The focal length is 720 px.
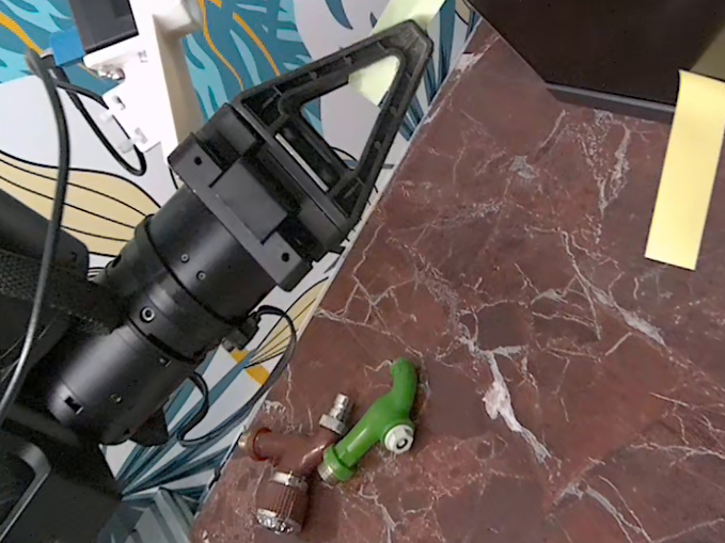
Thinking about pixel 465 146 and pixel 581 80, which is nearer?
pixel 581 80

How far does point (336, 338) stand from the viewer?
66.8cm

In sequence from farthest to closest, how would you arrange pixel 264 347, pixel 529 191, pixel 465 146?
pixel 264 347 > pixel 465 146 > pixel 529 191

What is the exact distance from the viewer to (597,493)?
46.4 cm

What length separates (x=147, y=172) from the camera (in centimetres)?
63.0

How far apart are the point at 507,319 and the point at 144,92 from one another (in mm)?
345

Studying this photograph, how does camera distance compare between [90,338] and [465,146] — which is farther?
[465,146]

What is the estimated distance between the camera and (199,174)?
10.37 inches

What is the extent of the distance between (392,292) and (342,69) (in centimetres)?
37.8

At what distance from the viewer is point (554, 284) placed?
1.767ft

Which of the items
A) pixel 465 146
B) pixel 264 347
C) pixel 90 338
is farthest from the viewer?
pixel 264 347

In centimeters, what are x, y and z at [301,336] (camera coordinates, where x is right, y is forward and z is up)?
(-5.8, 70.0, -5.2)

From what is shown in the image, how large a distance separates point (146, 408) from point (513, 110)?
0.435 meters

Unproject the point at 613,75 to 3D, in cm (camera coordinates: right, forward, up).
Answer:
(11.2, 31.1, 8.3)

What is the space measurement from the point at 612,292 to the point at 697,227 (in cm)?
22.5

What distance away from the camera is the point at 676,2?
0.756 ft

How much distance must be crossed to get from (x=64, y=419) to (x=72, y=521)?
1.39 inches

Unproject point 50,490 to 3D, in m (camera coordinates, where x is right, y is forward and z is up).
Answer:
(-0.115, 0.279, -0.073)

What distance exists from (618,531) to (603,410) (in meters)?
0.068

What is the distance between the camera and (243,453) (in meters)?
0.693

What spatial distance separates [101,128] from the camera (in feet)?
1.936

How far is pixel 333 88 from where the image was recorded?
0.918 ft
